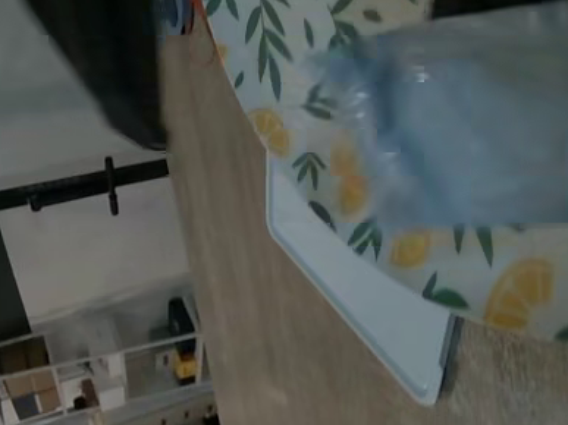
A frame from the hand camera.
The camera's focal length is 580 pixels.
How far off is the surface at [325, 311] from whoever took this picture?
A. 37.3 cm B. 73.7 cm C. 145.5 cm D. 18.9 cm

A. 37.3 cm

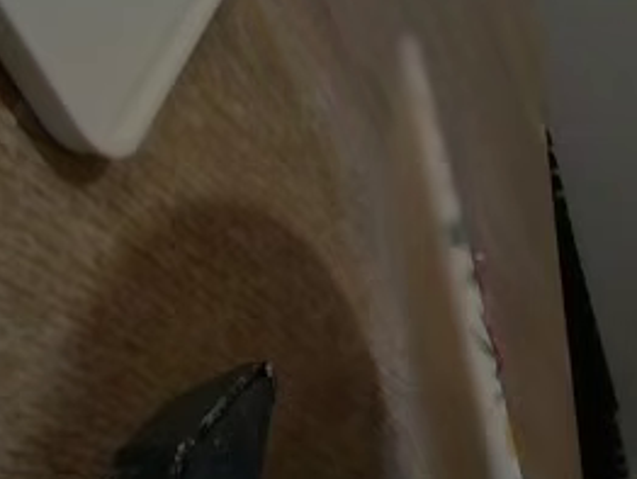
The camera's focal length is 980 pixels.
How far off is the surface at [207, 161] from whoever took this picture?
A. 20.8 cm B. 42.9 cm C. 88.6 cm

A. 20.8 cm

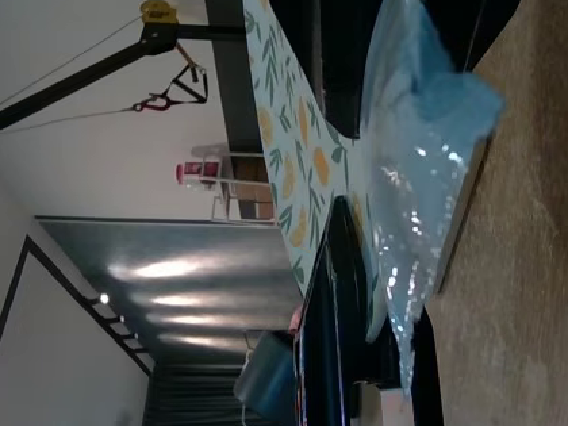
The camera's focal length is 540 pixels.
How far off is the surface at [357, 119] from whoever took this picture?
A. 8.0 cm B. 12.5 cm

A. 8.0 cm

